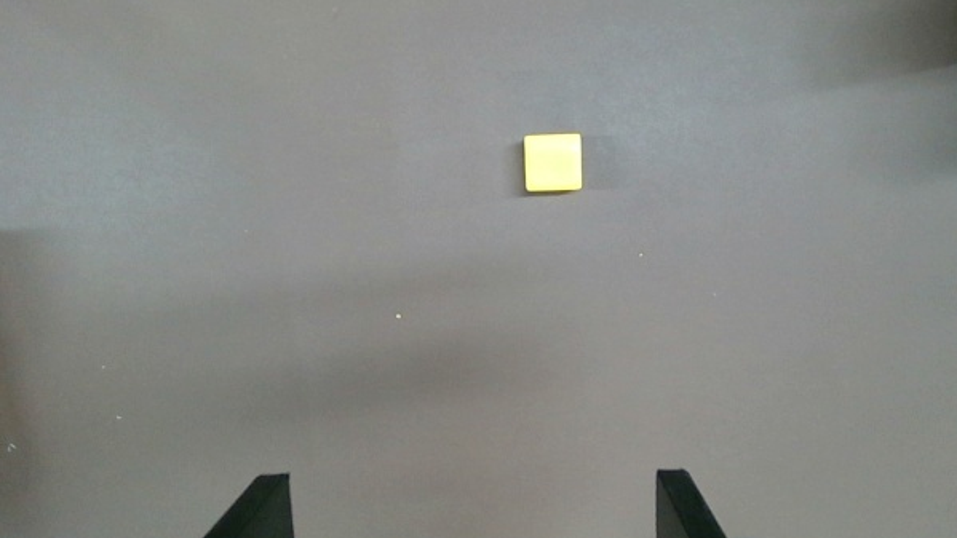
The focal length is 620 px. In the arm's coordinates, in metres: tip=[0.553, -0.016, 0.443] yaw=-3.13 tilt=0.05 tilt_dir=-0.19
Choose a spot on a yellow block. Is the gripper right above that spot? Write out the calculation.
Yellow block: at (555, 152)
Where the gripper would land: (523, 270)
Gap right in the picture ≈ 0.031 m
Gap up in the picture ≈ 0.111 m
Picture right, in the arm's axes = (cos(yaw), sin(yaw)) = (cos(-3.13), sin(-3.13)) = (-1.000, -0.012)
Picture up, in the arm's axes = (-sin(yaw), cos(yaw)) = (0.012, -1.000)
Move = gap right × picture right + gap up × picture up = 0.031 × (-1.000, -0.012) + 0.111 × (0.012, -1.000) = (-0.030, -0.111) m
Goal = tip + move = (0.553, -0.016) + (-0.030, -0.111) = (0.523, -0.127) m
Length of the move = √((-0.030)² + (-0.111)²) = 0.115 m
Lined up (within 0.02 m)? 0.115 ≥ 0.02, so no
